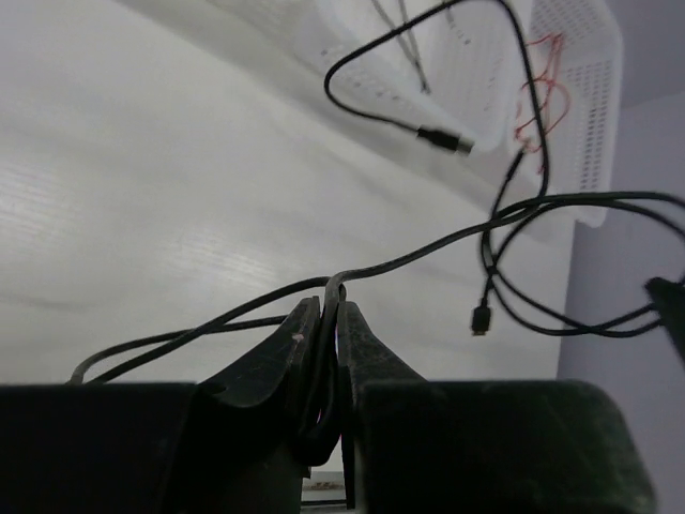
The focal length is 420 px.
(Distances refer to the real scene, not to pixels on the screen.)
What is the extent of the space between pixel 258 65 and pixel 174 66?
3.16 inches

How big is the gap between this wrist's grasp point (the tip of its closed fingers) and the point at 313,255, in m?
0.286

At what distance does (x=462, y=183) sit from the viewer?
581 mm

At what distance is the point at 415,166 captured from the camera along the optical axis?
0.526 m

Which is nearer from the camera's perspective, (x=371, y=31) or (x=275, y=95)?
(x=275, y=95)

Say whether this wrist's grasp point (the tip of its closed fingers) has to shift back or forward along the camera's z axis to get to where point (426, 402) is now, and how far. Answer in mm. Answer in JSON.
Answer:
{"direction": "back", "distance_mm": 116}

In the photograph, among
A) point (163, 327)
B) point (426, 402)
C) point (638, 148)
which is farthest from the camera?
point (638, 148)

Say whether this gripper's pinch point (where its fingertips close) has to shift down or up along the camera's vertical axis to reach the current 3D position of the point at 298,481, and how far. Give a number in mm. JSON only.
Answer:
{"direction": "down", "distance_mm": 25}

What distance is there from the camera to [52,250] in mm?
301

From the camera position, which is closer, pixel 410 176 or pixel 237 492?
pixel 237 492

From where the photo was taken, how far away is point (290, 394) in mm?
73

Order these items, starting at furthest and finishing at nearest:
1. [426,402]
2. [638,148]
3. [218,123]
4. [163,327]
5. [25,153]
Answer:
[638,148] → [218,123] → [163,327] → [25,153] → [426,402]

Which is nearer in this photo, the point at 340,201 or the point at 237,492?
the point at 237,492

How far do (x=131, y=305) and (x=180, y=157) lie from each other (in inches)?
5.10

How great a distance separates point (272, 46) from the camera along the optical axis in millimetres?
409

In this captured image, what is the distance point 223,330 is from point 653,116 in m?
0.871

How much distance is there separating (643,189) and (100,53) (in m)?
0.859

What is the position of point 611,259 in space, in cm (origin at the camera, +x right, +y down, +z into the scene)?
(49.0, -0.6, 76.4)

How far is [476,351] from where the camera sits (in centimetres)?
59.2

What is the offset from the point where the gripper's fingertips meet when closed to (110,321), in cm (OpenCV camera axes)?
(-17.7, 2.9, 17.3)

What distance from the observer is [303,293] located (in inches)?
16.79

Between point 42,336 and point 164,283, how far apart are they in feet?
0.298

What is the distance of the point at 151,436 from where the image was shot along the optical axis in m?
0.032

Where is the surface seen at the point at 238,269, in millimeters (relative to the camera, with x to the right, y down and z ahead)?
(-99, 6, 385)

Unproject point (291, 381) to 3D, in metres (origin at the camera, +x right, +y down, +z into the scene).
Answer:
(-0.010, 0.022, 0.079)

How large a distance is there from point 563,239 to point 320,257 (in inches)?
20.43

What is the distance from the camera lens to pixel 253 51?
39.8 centimetres
